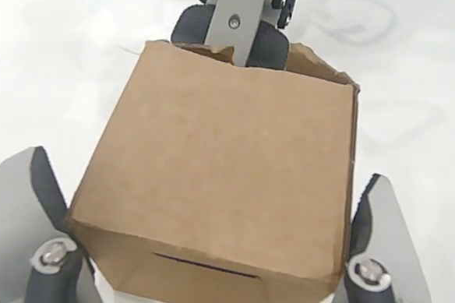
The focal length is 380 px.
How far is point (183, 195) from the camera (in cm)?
10.3
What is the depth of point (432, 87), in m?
0.26
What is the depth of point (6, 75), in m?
0.24
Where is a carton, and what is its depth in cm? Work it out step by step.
Location: (222, 176)
Edge pixels: (99, 141), (351, 203)
Apparent span = sqrt((351 - 99)**2 + (203 - 141)**2) = 260 px
Physical span ~ 7.7 cm
Depth = focal length * physical span / apparent span = 380 * 7.7 / 260 = 11.3 cm
